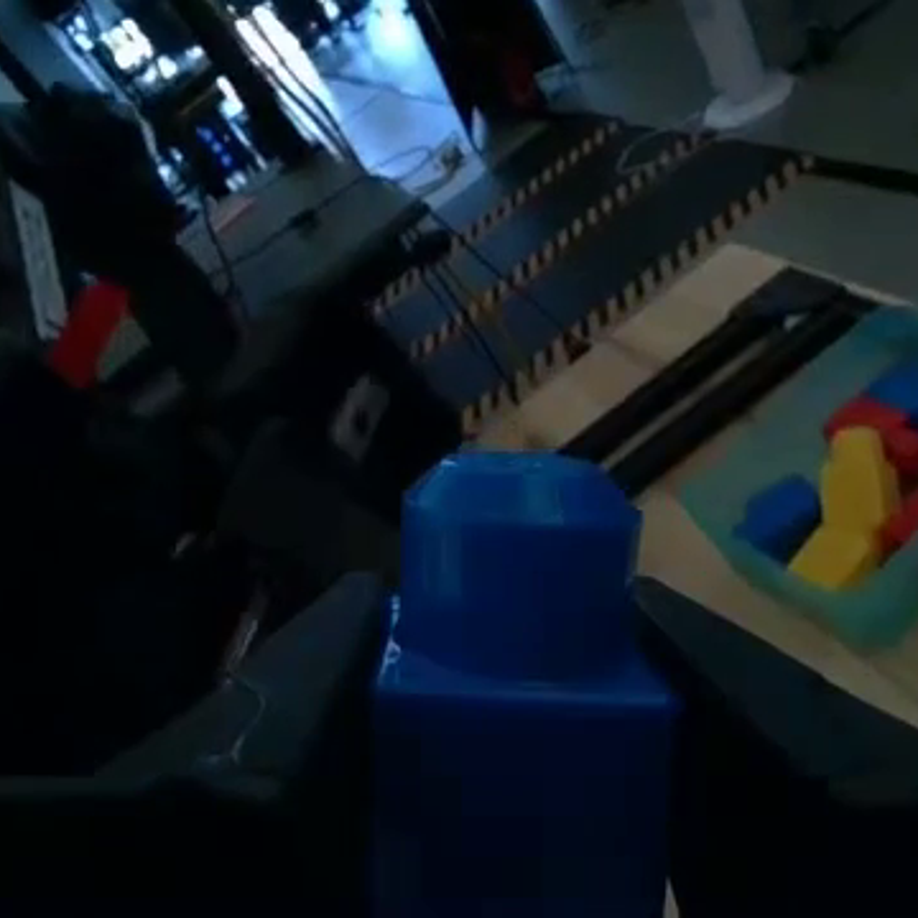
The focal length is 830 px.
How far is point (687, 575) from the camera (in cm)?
52.5
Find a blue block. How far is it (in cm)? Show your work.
Location: (526, 705)
Endpoints: (376, 685), (661, 685)
Size in pixels = 661 - 376 = 285 px
Physical size ~ 2.8 cm
Depth = focal length * physical size / size in pixels = 830 * 2.8 / 285 = 8.2 cm
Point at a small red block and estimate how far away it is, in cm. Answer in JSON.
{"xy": [865, 411], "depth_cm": 49.2}
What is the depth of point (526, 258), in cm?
275.9
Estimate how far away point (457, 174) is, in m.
3.624
